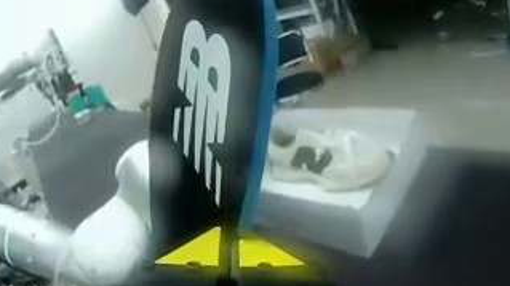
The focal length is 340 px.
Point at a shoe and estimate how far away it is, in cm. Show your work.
Position in the image: (331, 158)
Edge pixels: (329, 190), (330, 131)
Apparent size = √((330 − 329)² + (190 − 131)²) = 59 px
True size ≈ 11.7 cm
Distance from the camera = focal length × true size ÷ apparent size = 340 × 11.7 ÷ 59 = 67.4 cm
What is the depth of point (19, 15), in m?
3.77
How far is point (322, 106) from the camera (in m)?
2.90
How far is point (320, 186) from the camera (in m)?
0.65
